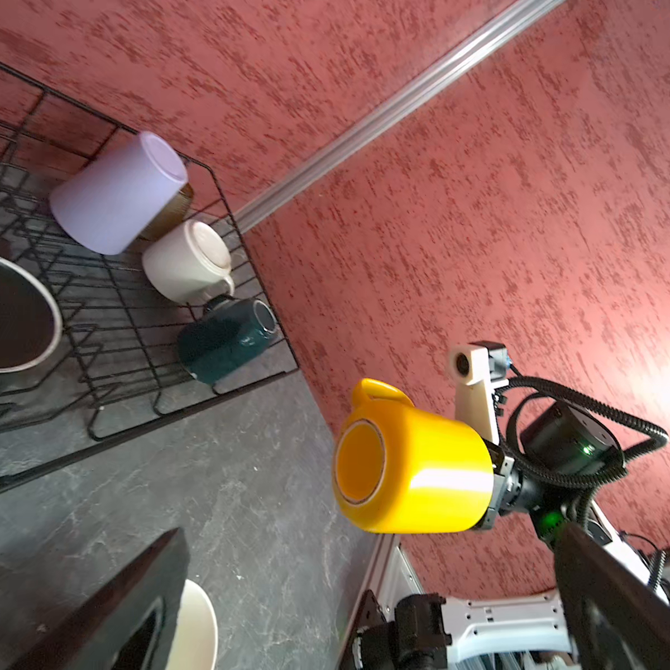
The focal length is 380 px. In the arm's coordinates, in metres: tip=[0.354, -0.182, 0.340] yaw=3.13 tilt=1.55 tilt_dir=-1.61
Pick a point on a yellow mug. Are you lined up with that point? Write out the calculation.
Yellow mug: at (419, 469)
Going straight down, the gripper lands: left of the picture
Offset right in the picture: about 0.094 m
Offset up in the picture: about 0.109 m
Picture right, in the arm's axes = (cos(yaw), sin(yaw)) = (cos(3.13), sin(3.13)) = (-1.000, 0.012)
Picture up, in the arm's axes = (-sin(yaw), cos(yaw)) = (-0.012, -1.000)
Move = offset right * picture right + offset up * picture up = 0.094 * (-1.000, 0.012) + 0.109 * (-0.012, -1.000) = (-0.095, -0.108) m
Target = tip + move = (0.354, -0.182) + (-0.095, -0.108) = (0.259, -0.290) m
Distance to move = sqrt((-0.095)^2 + (-0.108)^2) = 0.144 m
Lined up (within 0.02 m)? 0.144 >= 0.02, so no
